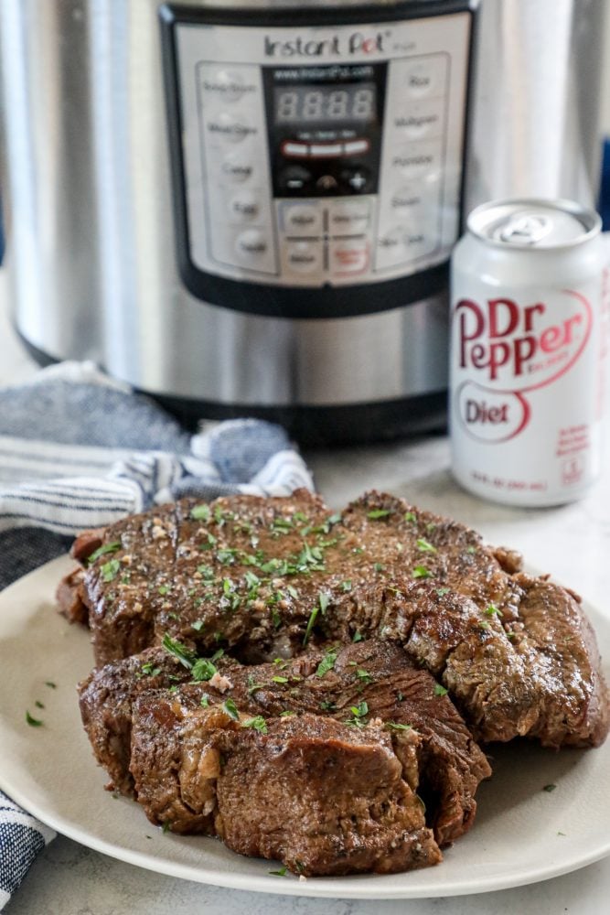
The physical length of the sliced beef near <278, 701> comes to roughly 15 cm.
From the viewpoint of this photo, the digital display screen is 94 cm away.
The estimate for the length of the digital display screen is 5 cm.
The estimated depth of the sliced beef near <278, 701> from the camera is 75 cm.
